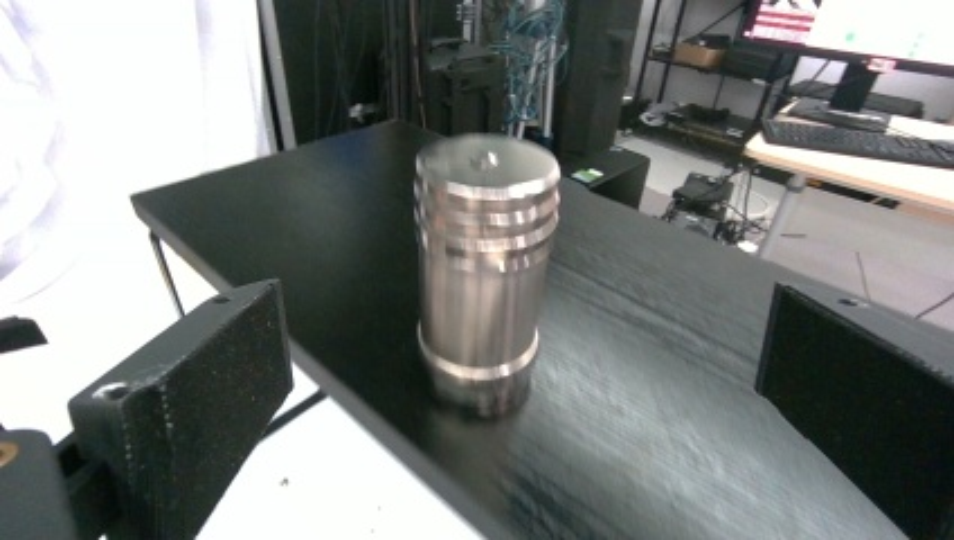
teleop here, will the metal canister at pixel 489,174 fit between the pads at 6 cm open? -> Yes
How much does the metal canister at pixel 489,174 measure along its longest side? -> 88 mm
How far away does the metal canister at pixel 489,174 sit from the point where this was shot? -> 129 mm
